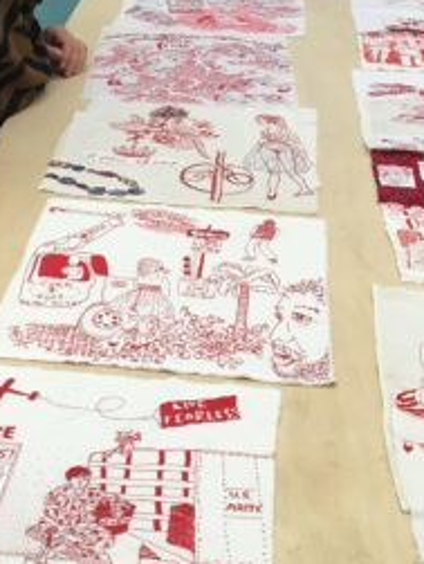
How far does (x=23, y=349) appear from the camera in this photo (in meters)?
1.03

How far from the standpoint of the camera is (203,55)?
1759 millimetres

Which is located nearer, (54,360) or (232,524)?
(232,524)

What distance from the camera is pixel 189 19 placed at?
1.91 metres

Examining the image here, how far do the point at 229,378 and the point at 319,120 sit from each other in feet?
2.09

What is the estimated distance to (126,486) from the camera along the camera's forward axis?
888 mm

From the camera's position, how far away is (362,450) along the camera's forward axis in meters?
0.94

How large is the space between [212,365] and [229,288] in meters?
0.13

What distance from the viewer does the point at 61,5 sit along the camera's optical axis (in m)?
2.61

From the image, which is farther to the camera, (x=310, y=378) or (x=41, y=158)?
(x=41, y=158)

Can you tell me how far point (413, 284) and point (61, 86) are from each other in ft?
2.27

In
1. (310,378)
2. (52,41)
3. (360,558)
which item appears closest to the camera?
(360,558)

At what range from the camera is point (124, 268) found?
117 centimetres

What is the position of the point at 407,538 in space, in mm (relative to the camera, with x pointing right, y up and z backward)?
(147, -190, -862)

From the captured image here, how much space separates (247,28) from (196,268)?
2.72ft

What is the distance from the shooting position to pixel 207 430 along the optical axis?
948 mm

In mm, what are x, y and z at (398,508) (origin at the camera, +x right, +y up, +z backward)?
(145, -174, -888)

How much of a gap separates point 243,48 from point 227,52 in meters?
0.04

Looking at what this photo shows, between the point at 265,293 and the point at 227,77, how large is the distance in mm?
634

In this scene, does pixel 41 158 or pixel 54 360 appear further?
pixel 41 158

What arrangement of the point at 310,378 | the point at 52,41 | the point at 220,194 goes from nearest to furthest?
the point at 310,378 < the point at 220,194 < the point at 52,41

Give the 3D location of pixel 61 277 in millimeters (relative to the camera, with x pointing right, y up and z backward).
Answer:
(-156, 5, -1143)

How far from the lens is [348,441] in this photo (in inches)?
37.3
